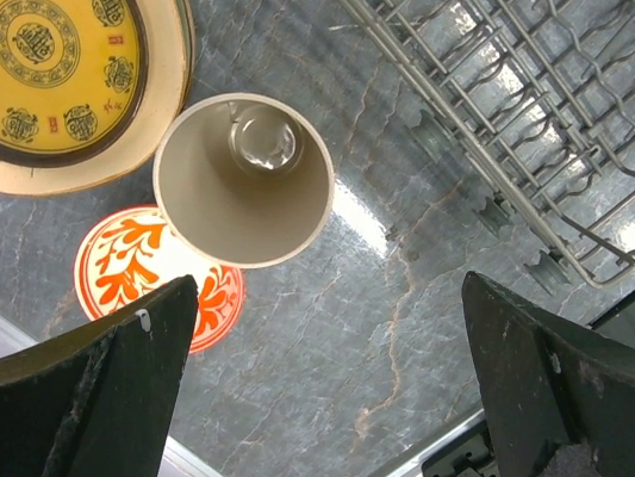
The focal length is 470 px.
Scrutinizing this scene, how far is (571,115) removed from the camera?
0.341 m

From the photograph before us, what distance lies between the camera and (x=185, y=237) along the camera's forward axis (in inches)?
9.32

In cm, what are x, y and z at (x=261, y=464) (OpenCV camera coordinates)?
(-5.4, 22.0, 46.0)

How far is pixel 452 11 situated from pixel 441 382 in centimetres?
31.1

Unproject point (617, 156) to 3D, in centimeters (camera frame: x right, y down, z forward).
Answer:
(23.4, -6.4, 35.2)

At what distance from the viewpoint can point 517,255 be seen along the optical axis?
1.255 ft

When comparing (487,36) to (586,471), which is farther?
(487,36)

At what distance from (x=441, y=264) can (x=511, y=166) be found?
95 millimetres

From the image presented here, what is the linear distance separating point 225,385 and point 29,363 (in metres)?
0.362

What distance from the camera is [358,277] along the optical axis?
38.8 centimetres

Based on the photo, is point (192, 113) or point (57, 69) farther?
point (57, 69)

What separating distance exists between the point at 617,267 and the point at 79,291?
1.395 feet

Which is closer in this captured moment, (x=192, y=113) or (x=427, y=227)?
(x=192, y=113)

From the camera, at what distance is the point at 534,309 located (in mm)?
110

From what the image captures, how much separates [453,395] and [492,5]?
330mm

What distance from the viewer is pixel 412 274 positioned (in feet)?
1.272

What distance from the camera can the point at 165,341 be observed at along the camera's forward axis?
4.86 inches

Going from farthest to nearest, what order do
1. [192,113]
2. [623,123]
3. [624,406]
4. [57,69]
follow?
[623,123], [57,69], [192,113], [624,406]

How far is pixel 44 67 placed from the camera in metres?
0.302

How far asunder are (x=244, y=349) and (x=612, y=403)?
0.367m

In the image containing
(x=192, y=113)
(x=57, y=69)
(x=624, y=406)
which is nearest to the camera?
(x=624, y=406)

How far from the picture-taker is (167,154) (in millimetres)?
226

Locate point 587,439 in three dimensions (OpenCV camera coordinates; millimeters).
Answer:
(45, 33, 76)
